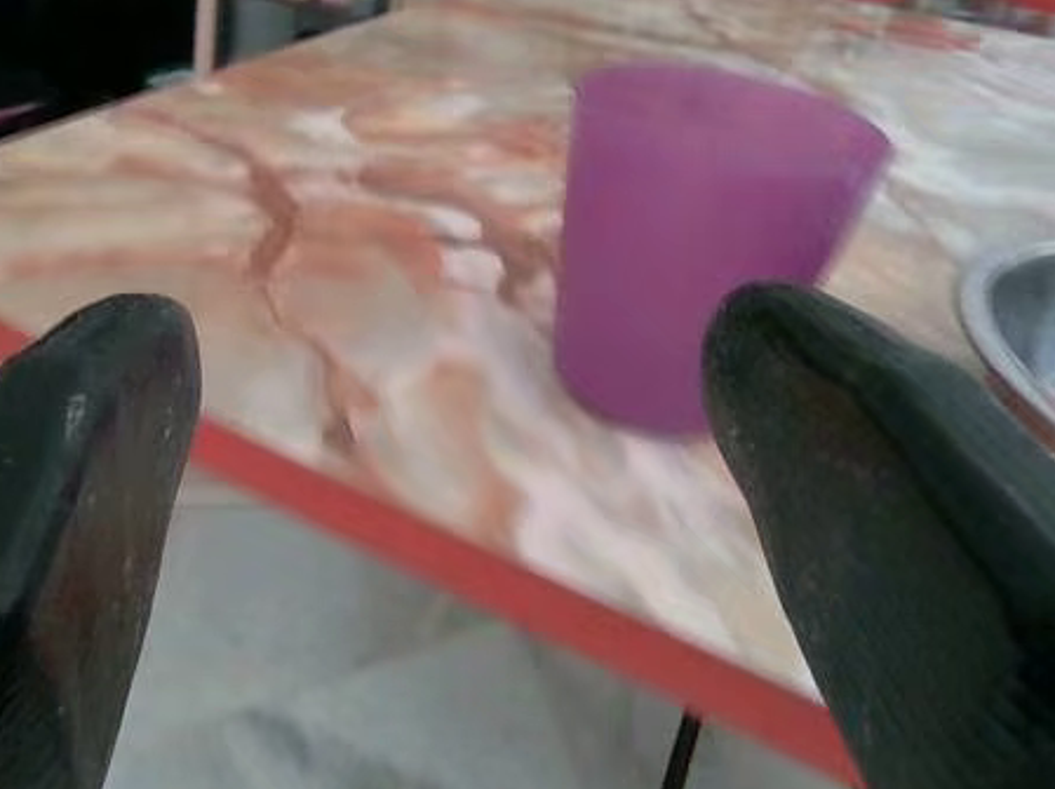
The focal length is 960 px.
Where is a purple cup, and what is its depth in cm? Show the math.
Location: (694, 243)
Endpoints: (562, 226), (818, 278)
Size in pixels = √((818 − 562)² + (278 − 226)²) = 261 px
Physical size ≈ 5.9 cm
Distance from the camera = focal length × physical size / size in pixels = 960 × 5.9 / 261 = 21.7 cm
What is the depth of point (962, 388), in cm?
7.0
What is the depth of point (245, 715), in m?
0.971
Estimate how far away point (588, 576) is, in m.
0.200
